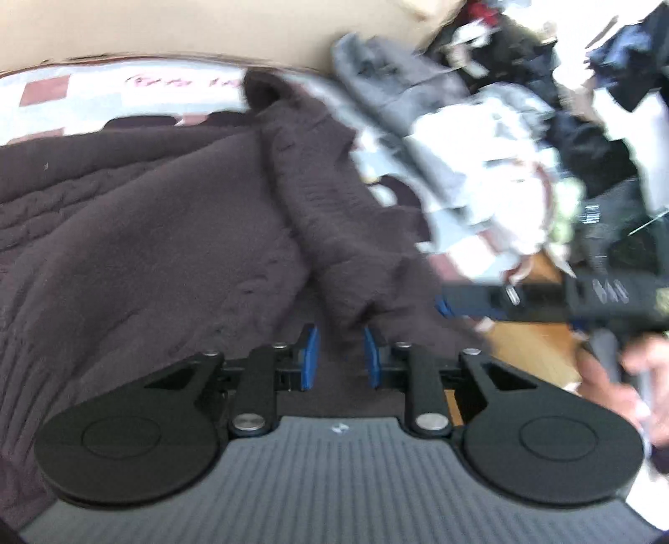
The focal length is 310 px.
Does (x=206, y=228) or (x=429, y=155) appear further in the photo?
(x=429, y=155)

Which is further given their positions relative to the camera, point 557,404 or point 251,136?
point 251,136

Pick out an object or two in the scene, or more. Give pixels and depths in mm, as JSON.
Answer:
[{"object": "dark brown knitted sweater", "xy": [159, 234], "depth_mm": 190}]

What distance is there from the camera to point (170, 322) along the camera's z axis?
0.560ft

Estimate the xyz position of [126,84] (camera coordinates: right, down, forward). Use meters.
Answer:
(-0.260, -0.221, 0.268)

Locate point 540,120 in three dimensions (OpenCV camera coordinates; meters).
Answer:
(0.573, -0.410, 0.687)

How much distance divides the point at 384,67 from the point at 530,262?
548 mm

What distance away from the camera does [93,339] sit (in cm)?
13.6

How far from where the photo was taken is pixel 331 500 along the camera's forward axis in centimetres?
4.1

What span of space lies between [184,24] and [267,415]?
51.8cm

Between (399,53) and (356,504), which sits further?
(399,53)

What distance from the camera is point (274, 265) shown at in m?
0.23

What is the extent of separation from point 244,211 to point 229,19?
38.1 centimetres

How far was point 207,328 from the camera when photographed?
181 millimetres

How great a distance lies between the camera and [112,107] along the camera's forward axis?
0.24m

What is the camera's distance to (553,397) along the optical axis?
0.06m

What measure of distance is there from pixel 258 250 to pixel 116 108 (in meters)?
0.24

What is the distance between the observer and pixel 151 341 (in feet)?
0.52
